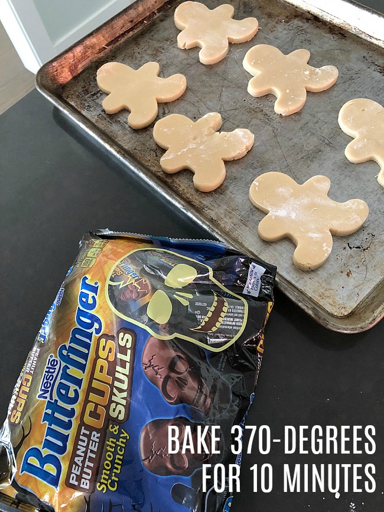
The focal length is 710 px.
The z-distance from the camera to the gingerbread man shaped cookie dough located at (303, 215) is 537 millimeters.
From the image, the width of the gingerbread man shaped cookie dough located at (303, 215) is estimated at 67 millimeters.
